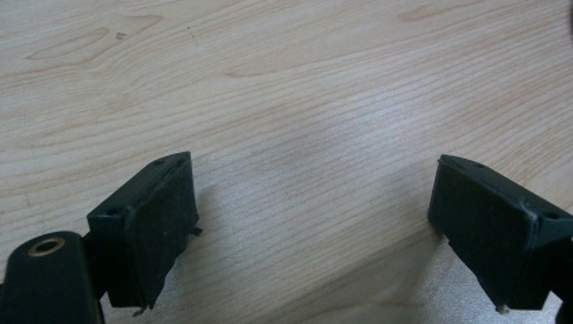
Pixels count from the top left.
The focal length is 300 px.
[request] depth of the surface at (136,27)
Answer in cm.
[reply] 16.5 centimeters
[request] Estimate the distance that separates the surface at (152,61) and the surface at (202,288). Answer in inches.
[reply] 4.6 inches
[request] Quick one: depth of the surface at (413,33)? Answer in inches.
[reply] 6.7 inches
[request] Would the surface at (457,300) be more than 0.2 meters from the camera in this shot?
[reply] no
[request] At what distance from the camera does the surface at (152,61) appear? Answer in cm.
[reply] 15.7 centimeters
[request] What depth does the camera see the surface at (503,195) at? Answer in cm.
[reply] 7.2 centimeters
